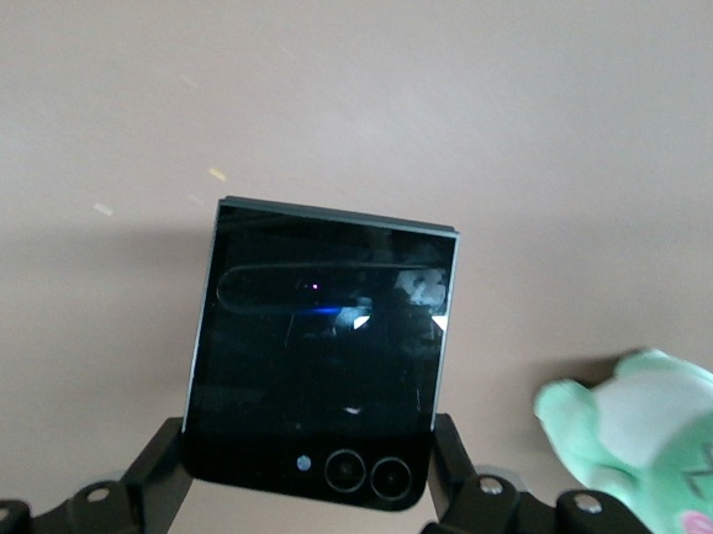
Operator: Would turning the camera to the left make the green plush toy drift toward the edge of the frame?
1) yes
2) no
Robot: 1) yes
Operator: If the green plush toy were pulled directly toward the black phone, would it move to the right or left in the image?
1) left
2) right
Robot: 1) left
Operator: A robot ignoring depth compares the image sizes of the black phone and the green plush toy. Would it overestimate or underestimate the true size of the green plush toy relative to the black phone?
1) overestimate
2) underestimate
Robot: 2) underestimate
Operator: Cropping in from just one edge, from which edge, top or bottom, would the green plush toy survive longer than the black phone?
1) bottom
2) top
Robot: 2) top
